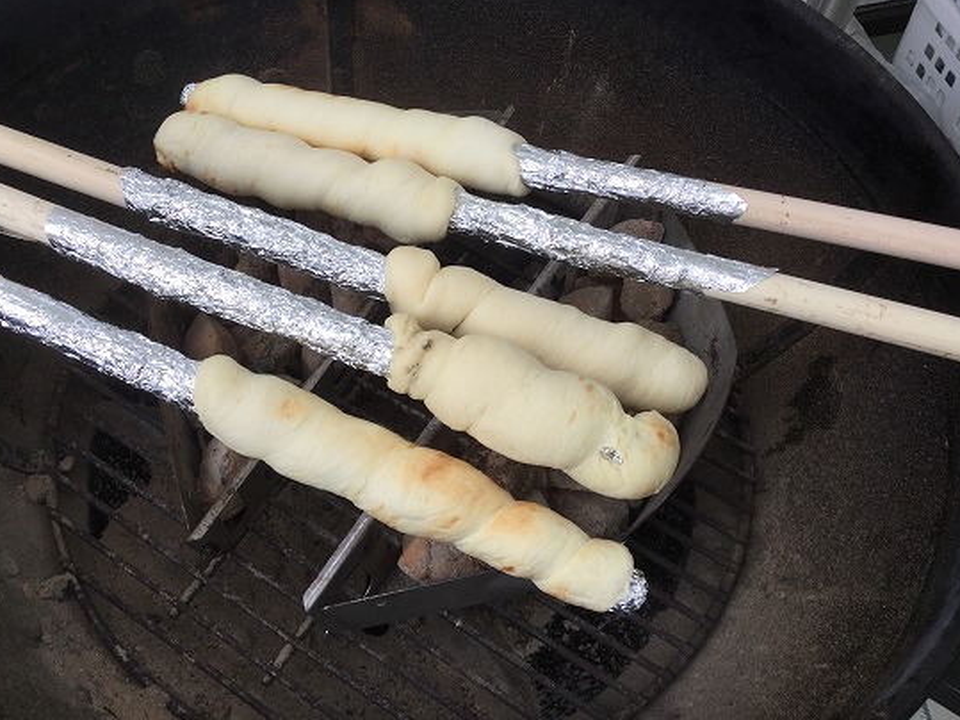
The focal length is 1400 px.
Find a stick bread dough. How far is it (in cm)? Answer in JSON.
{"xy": [408, 485], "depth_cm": 64.6}
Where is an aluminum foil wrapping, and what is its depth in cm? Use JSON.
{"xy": [219, 289], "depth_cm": 68.4}
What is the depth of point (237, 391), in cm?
66.4
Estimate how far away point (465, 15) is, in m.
0.901
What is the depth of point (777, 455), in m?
0.819
